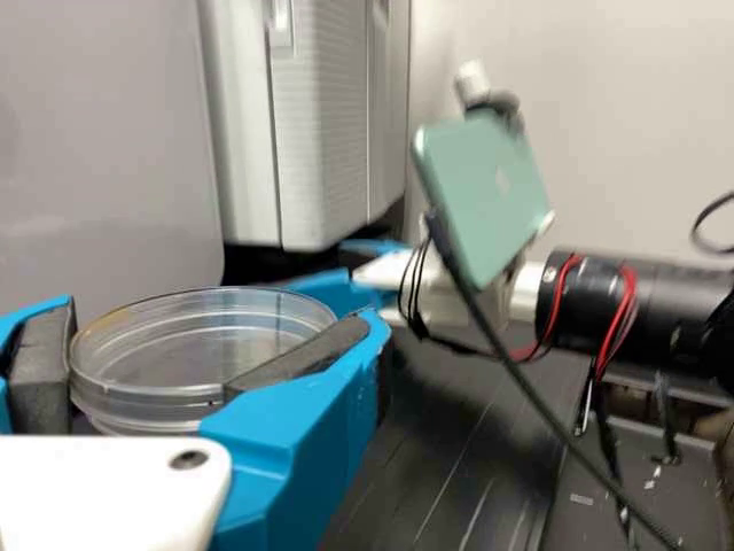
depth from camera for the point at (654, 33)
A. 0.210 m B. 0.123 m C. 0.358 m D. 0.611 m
D
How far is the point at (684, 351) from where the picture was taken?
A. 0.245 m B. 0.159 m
A
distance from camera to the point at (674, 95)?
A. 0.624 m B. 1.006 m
A
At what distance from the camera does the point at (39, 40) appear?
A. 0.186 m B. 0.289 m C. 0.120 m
B
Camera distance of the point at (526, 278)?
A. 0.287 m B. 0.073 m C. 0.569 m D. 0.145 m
A
